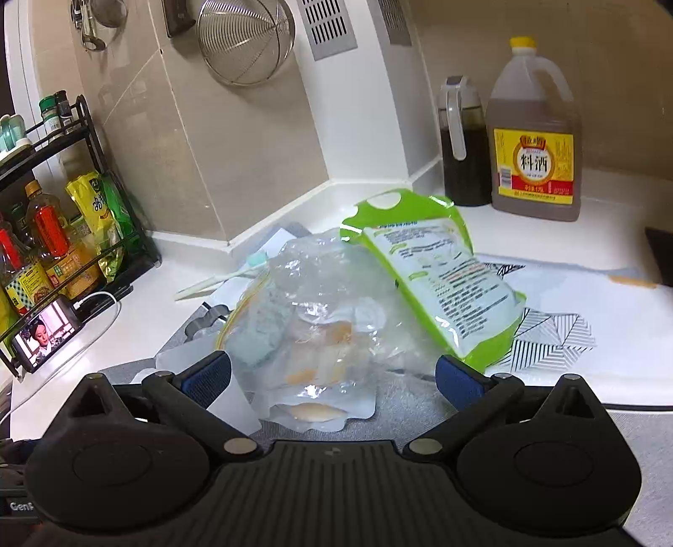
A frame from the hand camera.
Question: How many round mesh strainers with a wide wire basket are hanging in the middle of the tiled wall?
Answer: There is one.

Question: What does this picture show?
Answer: A robot gripper faces a kitchen counter with plastic packaging on it, with bottles at the back and a black rack of seasonings on the left.

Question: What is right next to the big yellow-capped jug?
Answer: A pitcher of dark liquid

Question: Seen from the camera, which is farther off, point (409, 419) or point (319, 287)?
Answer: point (319, 287)

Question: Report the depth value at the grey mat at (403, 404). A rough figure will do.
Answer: 21 cm

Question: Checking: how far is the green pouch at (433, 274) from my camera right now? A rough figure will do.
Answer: 21 cm

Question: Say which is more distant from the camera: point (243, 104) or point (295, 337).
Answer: point (243, 104)

